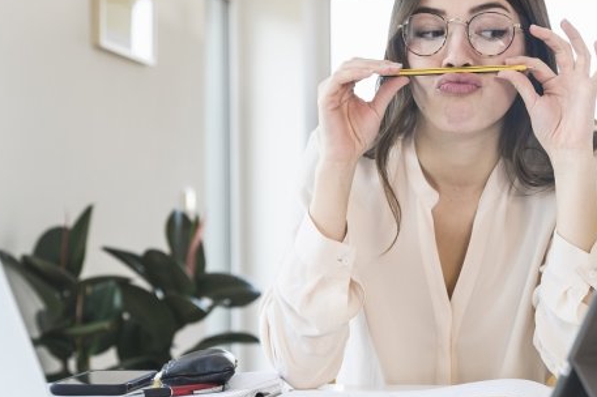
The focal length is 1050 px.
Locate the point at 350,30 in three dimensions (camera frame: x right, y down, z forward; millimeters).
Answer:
(206, -660, 4153)

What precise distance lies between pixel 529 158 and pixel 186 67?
2621 mm

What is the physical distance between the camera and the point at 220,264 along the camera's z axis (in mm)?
5174

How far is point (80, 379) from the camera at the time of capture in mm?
1276

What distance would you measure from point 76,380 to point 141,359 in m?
1.61

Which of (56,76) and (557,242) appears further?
(56,76)

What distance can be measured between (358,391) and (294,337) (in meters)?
0.30

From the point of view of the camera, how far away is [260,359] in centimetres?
510

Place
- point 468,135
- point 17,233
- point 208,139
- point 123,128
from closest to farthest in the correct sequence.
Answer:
point 468,135 → point 17,233 → point 123,128 → point 208,139

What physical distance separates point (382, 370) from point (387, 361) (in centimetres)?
2

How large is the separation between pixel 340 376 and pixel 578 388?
1.00m

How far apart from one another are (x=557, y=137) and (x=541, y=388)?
519 millimetres

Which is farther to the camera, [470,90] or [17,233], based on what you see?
[17,233]

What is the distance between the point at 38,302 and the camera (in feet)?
9.32

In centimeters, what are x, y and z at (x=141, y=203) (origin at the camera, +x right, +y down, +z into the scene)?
(-54, 2, 370)

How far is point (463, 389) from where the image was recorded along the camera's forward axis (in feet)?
3.60

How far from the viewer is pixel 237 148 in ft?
17.4

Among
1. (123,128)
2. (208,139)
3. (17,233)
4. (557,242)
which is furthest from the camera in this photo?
(208,139)

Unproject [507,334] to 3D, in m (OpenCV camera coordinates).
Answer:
(0.32, 0.21, 1.61)

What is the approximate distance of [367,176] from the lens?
66.9 inches

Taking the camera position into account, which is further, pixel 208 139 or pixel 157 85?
pixel 208 139

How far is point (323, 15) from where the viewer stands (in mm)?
5421

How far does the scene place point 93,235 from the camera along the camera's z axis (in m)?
3.31
